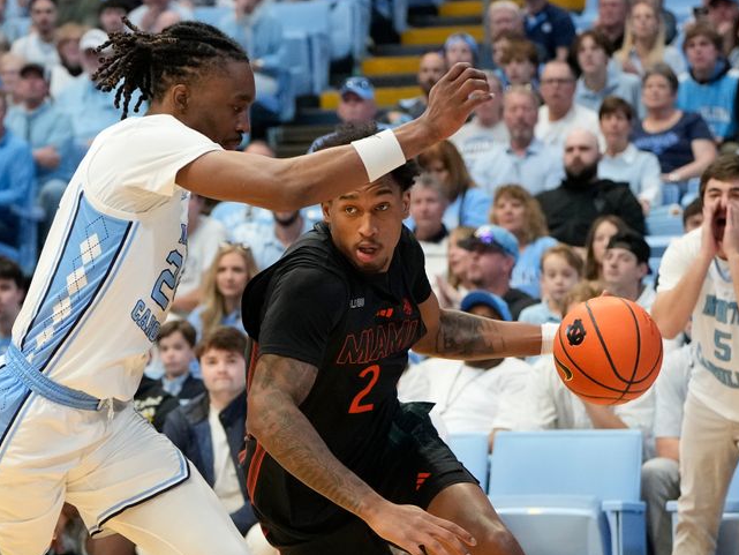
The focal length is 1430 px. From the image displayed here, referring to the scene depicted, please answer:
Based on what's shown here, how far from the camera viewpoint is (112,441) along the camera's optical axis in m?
4.30

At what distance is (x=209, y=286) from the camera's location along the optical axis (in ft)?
29.1

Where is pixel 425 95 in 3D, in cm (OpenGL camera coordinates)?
(45, 145, -1133)

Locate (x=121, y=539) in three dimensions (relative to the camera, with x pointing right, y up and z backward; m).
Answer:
(-1.17, -1.23, -6.71)

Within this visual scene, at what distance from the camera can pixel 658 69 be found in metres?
10.1

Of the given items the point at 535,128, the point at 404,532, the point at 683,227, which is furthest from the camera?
the point at 535,128

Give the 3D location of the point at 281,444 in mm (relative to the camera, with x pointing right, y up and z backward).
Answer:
(-245, -467, -3985)

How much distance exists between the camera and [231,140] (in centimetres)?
426

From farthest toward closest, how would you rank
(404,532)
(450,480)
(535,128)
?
(535,128)
(450,480)
(404,532)

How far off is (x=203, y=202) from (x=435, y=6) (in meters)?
4.92

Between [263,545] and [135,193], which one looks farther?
[263,545]

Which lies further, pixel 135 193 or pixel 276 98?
pixel 276 98

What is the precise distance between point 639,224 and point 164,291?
5410 millimetres

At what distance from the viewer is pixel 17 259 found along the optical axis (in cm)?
1112

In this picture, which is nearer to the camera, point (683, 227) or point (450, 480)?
point (450, 480)

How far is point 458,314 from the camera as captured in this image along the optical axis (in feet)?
16.2

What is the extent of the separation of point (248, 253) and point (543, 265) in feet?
6.22

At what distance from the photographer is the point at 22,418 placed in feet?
13.7

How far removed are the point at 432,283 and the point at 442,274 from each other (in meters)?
0.39

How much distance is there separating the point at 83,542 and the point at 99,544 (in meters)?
0.46

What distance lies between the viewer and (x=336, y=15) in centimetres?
1333

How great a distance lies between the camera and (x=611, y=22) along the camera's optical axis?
1156cm

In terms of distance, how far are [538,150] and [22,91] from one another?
454 centimetres
